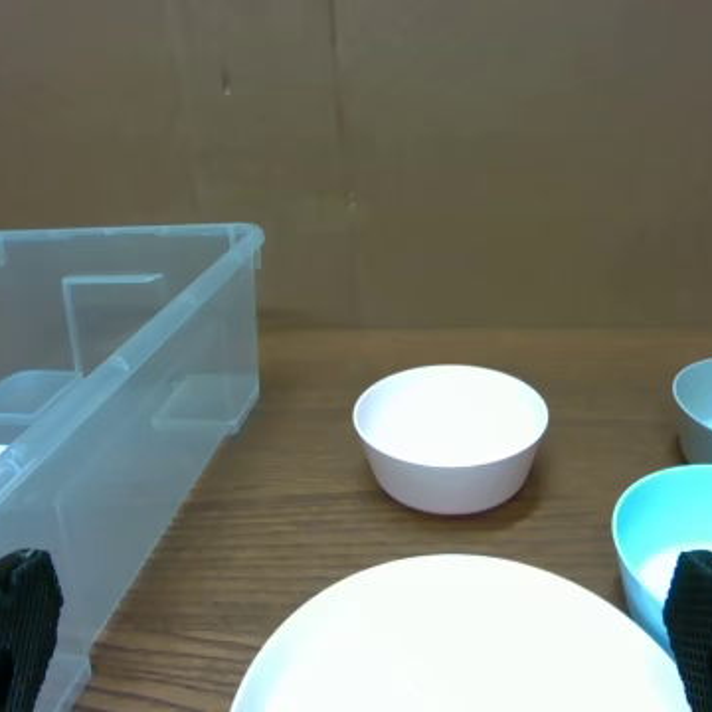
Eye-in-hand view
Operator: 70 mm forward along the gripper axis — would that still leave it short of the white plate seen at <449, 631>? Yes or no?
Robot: Yes.
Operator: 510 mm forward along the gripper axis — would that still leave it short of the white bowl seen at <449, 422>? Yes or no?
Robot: No.
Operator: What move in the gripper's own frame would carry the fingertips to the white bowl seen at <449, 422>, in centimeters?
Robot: Right by 6.4 cm; down by 15.7 cm; forward by 31.4 cm.
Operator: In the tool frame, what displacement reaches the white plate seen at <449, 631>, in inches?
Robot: Right by 1.7 in; down by 6.7 in; forward by 5.7 in.
